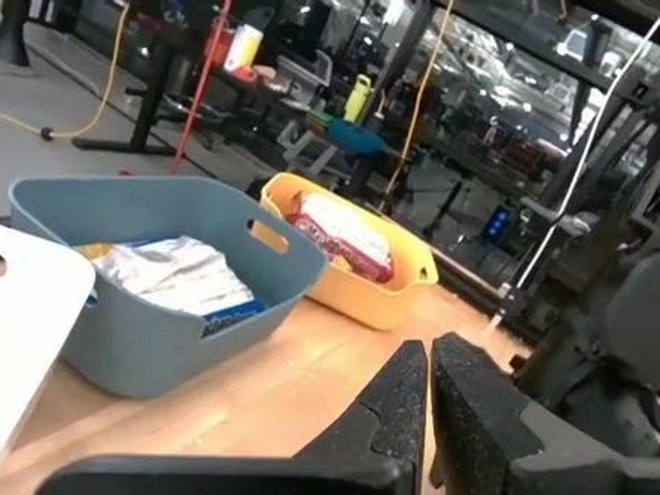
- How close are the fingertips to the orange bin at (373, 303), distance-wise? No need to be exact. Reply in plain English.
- 39 centimetres from the fingertips.
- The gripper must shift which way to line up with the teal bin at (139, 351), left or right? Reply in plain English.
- Left, as far as I can tell.
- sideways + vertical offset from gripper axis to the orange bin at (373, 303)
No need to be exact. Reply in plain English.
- Move the gripper 2 centimetres to the left and 14 centimetres down.
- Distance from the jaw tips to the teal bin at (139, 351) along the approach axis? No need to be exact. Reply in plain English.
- Roughly 14 centimetres.
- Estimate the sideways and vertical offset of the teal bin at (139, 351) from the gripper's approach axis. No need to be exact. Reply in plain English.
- To line the gripper up with the teal bin at (139, 351) in its own frame, it should move 15 centimetres to the left and 8 centimetres down.
